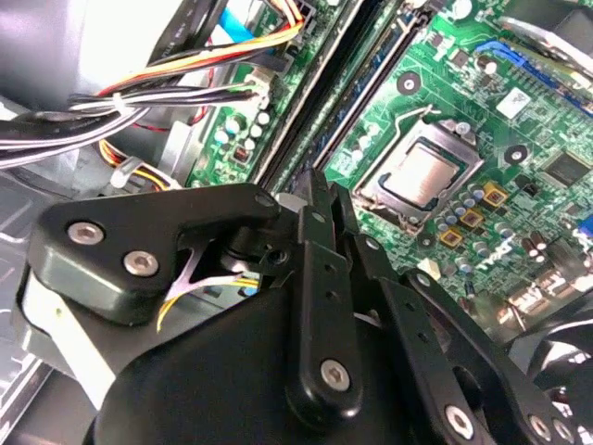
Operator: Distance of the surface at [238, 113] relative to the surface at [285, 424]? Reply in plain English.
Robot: From the surface at [285, 424] to the surface at [238, 113] it is 0.173 metres.
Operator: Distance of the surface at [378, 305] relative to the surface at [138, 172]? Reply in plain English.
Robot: From the surface at [138, 172] to the surface at [378, 305] it is 0.166 metres.
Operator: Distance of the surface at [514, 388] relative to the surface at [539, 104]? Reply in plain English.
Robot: From the surface at [539, 104] to the surface at [514, 388] it is 0.158 metres.
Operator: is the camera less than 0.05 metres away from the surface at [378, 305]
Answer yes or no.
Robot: No
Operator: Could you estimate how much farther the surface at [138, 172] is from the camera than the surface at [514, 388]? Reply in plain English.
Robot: The distance from the camera to the surface at [138, 172] exceeds that to the surface at [514, 388] by 0.121 metres.
